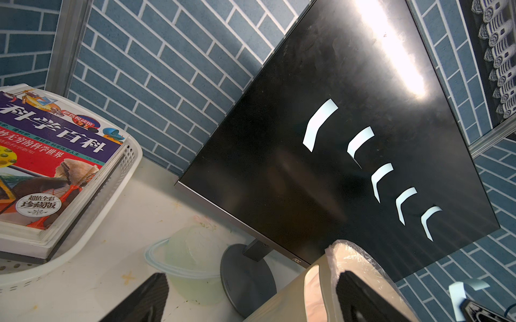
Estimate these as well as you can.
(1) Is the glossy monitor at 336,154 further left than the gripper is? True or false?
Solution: false
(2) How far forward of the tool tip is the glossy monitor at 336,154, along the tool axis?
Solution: 0.208 meters
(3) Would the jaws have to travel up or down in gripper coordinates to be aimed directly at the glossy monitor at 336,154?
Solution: down
